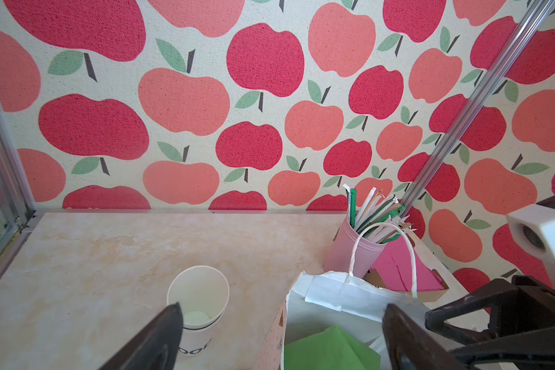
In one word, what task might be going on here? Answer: Packing
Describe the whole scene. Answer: A pale table stands against a wall covered in a red and coral apple pattern with green leaves. On it are a white paper cup, a paper bag with a white handle and something green inside, and a pink container full of pens or similar thin items. Dark, blurry gripper fingers show at the bottom, and a black and white device is at the right edge.
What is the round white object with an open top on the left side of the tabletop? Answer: A paper cup
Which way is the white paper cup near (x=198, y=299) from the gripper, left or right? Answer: Left
